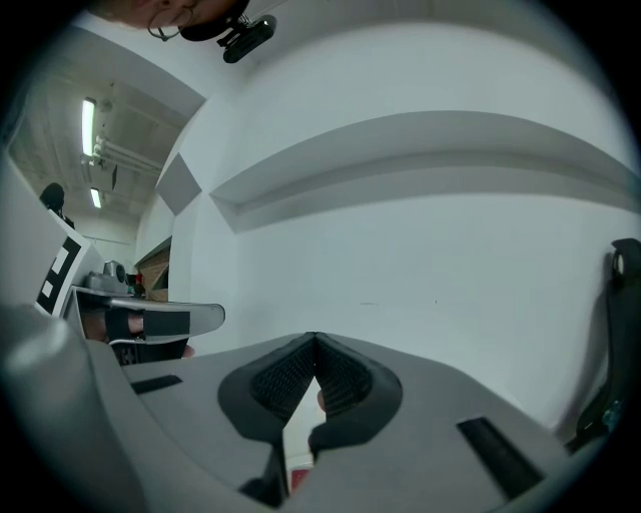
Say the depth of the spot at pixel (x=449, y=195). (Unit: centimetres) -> Approximately 32.0 cm
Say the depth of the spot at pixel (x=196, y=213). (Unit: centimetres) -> Approximately 49.4 cm
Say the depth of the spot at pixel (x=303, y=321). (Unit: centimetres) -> Approximately 45.3 cm
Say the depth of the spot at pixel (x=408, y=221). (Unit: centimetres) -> Approximately 36.3 cm
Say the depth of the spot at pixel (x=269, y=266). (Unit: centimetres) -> Approximately 53.2 cm
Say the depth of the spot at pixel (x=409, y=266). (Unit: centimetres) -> Approximately 35.2 cm
